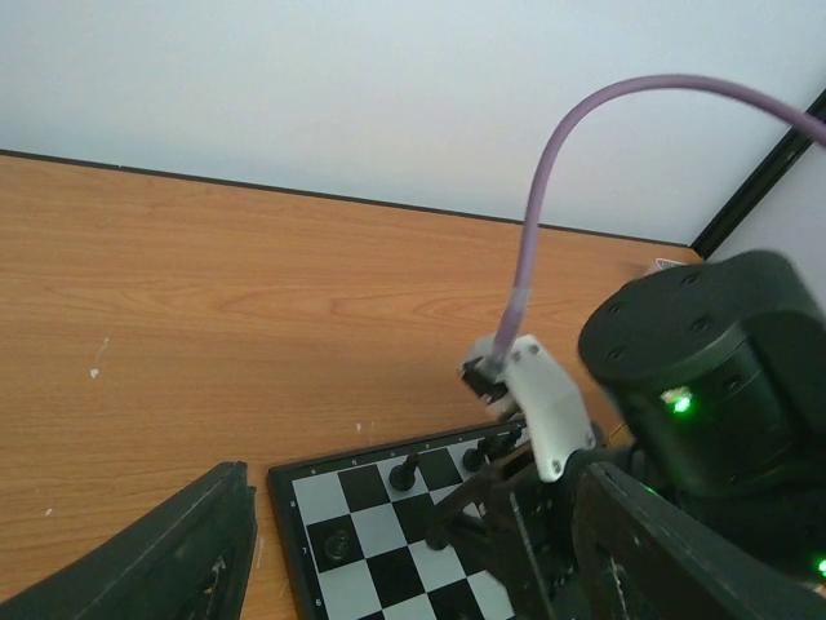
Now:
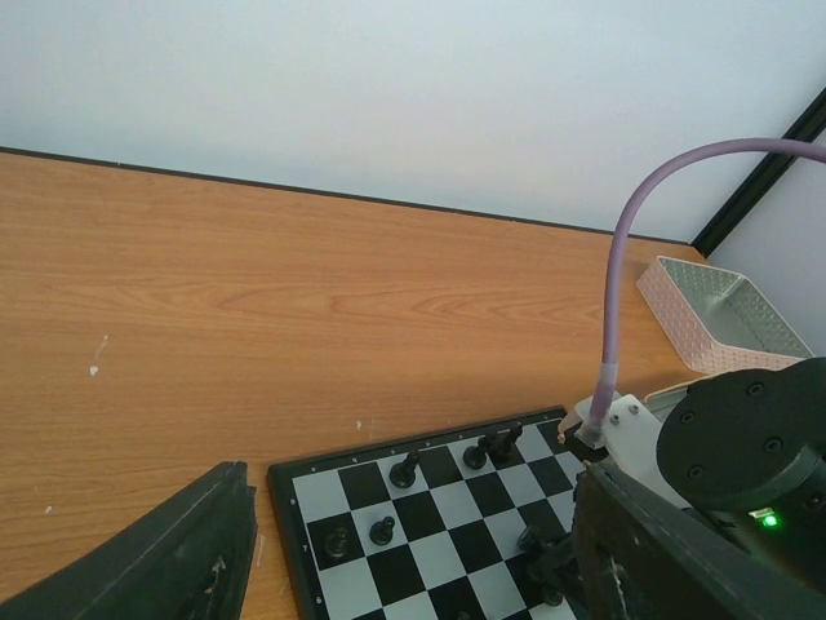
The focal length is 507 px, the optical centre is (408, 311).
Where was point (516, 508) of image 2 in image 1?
hidden
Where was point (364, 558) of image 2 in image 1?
[364, 560]
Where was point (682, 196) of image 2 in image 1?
[681, 198]
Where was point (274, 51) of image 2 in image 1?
[274, 54]
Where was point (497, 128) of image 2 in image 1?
[496, 130]
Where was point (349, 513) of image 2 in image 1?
[348, 515]
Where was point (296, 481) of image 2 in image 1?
[296, 483]
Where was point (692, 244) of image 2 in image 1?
[692, 247]
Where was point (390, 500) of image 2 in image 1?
[389, 502]
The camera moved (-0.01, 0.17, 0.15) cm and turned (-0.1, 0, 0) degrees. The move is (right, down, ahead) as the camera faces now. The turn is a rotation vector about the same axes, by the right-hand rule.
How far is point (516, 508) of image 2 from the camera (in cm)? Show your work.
Match in image 1: hidden, so can't triangulate
Depth by eye ≈ 38.8 cm
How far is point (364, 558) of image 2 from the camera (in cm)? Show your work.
Match in image 1: (364, 560)
Lens distortion: small
Without the rotation = (364, 560) rotated by (0.1, 0, 0) degrees = (364, 559)
Shift in y = 559 - 558 = 1 px, too small to triangulate
Depth by eye ≈ 32.6 cm
